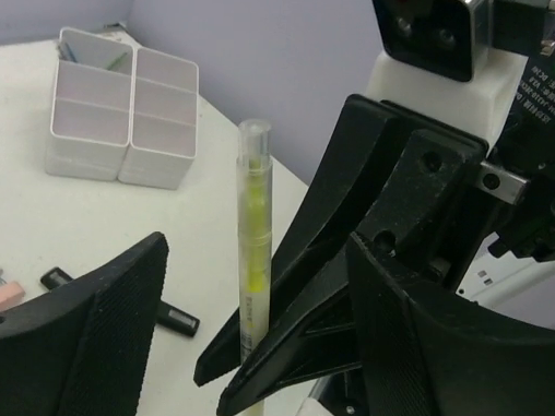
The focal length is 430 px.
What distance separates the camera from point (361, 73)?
0.724 m

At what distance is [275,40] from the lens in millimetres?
776

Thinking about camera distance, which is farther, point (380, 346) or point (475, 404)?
point (380, 346)

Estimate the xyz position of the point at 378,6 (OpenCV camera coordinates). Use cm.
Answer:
(3.7, -7.3, 15.1)

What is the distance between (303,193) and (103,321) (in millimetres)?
703

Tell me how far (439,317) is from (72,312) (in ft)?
0.226

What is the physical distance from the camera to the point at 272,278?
0.162 metres

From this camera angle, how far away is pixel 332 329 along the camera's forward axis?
0.544 feet

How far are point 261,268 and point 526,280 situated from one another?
0.415 meters

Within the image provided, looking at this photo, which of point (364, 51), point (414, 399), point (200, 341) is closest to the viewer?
point (414, 399)

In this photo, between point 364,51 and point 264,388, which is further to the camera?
point 364,51

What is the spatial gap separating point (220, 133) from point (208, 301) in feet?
1.181

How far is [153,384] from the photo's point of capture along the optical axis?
17.61 inches

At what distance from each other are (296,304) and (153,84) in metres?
0.522

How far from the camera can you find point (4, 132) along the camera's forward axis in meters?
0.564

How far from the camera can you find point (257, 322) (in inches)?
5.74

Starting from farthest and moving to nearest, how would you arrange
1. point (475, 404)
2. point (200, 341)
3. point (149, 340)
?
point (200, 341) > point (149, 340) > point (475, 404)

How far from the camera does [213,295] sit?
554 millimetres

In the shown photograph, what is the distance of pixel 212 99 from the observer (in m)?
0.899

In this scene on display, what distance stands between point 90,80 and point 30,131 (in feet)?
0.382

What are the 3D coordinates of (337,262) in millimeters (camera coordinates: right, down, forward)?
(22, 20, 156)

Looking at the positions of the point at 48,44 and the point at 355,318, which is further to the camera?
the point at 48,44

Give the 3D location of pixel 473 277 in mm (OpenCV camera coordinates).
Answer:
(211, 75, 460)
